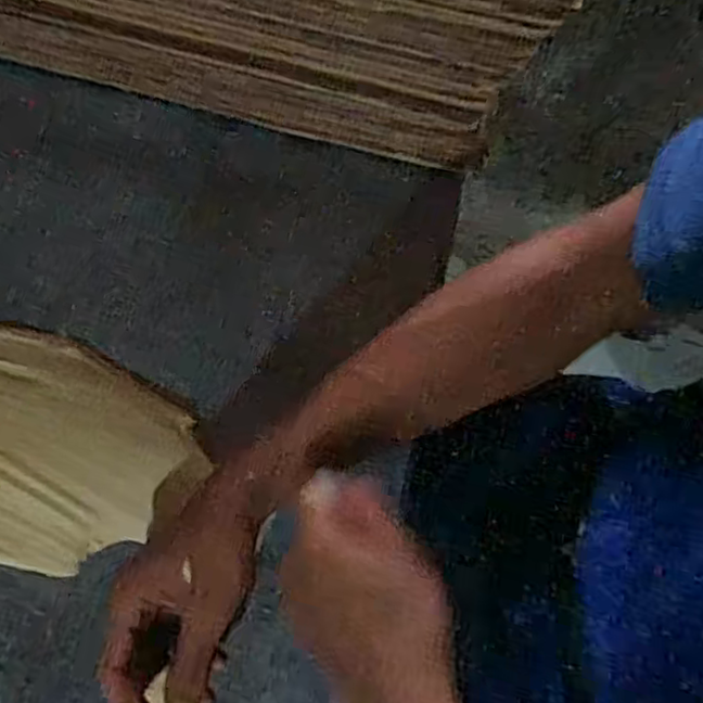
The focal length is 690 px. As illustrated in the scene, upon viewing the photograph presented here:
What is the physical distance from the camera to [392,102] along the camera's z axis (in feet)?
1.816

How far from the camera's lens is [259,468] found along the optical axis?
453 millimetres

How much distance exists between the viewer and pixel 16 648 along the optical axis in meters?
0.440

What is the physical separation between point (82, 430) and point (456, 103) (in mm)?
376

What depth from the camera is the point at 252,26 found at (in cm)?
49.4

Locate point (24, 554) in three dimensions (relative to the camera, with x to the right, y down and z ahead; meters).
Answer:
(-0.221, 0.132, 0.449)

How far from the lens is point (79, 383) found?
1.561 ft

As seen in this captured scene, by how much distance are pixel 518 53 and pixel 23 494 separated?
18.06 inches

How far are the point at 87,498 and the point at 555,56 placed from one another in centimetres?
44.5

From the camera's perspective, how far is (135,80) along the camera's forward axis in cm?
55.2

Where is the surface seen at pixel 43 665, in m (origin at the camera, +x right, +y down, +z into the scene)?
(-0.200, 0.195, 0.442)

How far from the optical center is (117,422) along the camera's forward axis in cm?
47.1

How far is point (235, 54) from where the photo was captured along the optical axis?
1.710 ft

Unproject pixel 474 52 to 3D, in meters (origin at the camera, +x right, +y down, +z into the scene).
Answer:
(0.083, -0.220, 0.500)

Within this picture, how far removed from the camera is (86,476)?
0.456 m

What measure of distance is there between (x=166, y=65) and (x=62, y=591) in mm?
406
